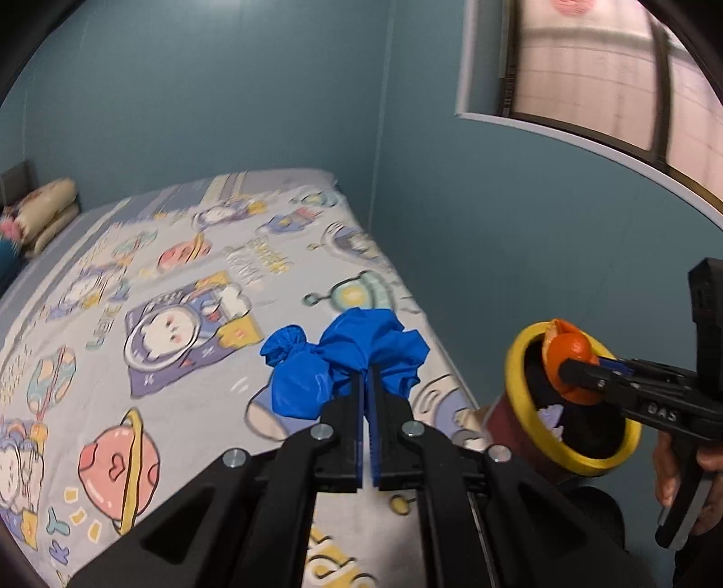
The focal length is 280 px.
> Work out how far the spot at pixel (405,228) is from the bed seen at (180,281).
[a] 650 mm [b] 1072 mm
[b] 1072 mm
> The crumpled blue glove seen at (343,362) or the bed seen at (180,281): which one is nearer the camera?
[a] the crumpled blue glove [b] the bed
[a] the crumpled blue glove
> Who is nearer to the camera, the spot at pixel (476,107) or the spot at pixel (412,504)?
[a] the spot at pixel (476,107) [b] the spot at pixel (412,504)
[b] the spot at pixel (412,504)
